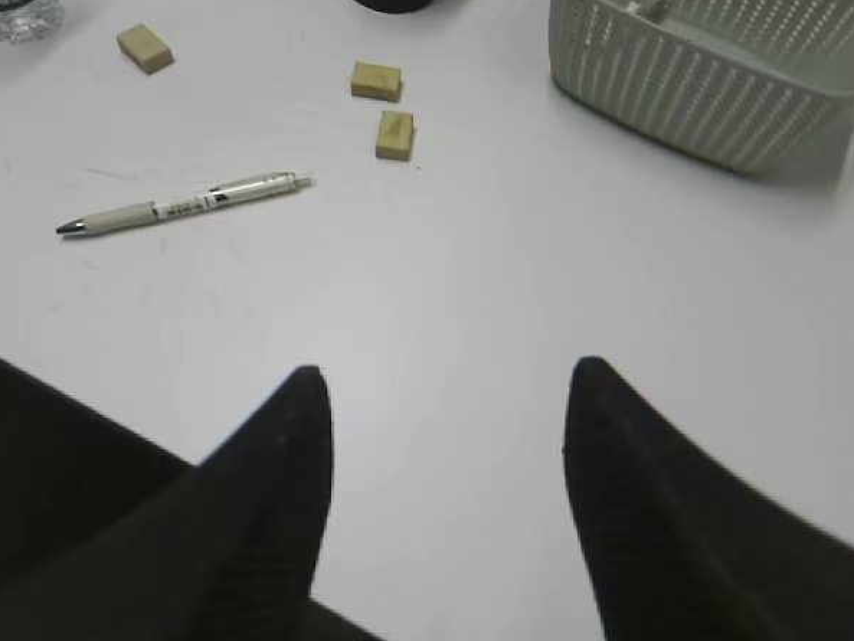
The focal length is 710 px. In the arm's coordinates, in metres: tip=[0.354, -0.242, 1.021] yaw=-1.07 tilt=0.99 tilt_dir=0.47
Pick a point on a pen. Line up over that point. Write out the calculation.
Pen: at (275, 183)
Going straight down, the gripper lands at: (421, 604)
Offset right in the picture ≈ -0.089 m
Offset up in the picture ≈ 0.231 m
Picture right, in the arm's axes = (cos(yaw), sin(yaw)) = (cos(-1.07), sin(-1.07)) = (0.480, -0.877)
Picture up, in the arm's axes = (-sin(yaw), cos(yaw)) = (0.877, 0.480)
Move = offset right × picture right + offset up × picture up = -0.089 × (0.480, -0.877) + 0.231 × (0.877, 0.480) = (0.160, 0.189) m
New position = tip + move = (0.354, -0.242) + (0.160, 0.189) = (0.514, -0.053) m
Distance to move = √(0.160² + 0.189²) = 0.248 m
Lined up before moving (within 0.02 m)? 0.248 ≥ 0.02, so no
